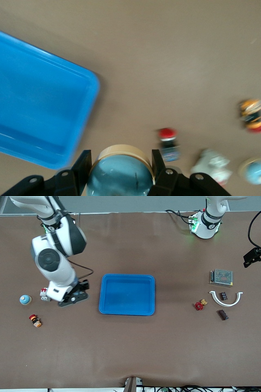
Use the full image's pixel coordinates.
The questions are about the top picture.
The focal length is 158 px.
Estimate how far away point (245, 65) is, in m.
0.379
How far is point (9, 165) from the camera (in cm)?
41.3
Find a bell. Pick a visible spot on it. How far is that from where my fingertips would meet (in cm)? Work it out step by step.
Where the fingertips would meet: pixel (120, 156), depth ≈ 16.4 cm
Bell: pixel (120, 173), depth ≈ 12.4 cm
Forward = object depth - fingertip depth = 12.4 - 16.4 = -4.0 cm
Right of the fingertips ≈ 0.2 cm
Down from the fingertips ≈ -0.1 cm
Total distance = √(forward² + right² + down²) = √((-4.0)² + 0.2² + (-0.1)²) = 4.0 cm
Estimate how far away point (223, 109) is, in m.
0.401
